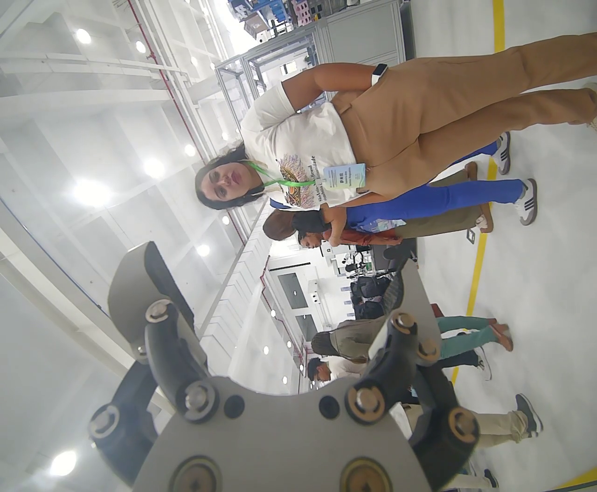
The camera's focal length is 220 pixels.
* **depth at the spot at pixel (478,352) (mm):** 1970
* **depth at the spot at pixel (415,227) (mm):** 1489
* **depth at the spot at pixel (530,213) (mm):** 1058
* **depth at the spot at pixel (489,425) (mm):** 1284
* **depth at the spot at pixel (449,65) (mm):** 577
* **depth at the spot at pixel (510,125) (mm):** 665
